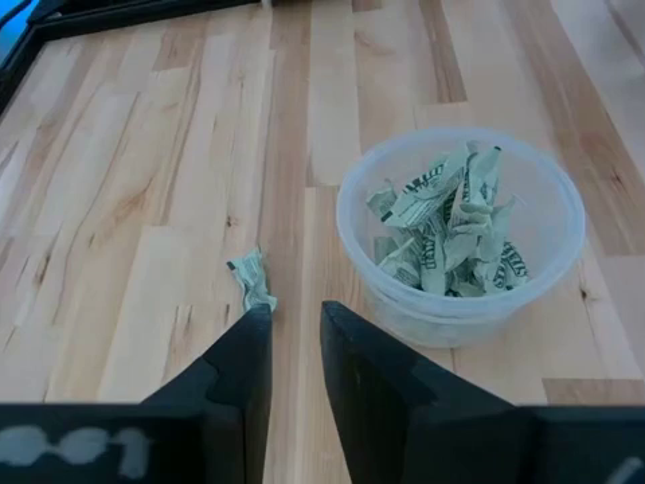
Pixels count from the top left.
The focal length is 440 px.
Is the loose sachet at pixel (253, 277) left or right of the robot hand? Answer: left
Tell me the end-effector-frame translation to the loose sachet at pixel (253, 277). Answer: left by 15 mm; down by 66 mm; forward by 175 mm
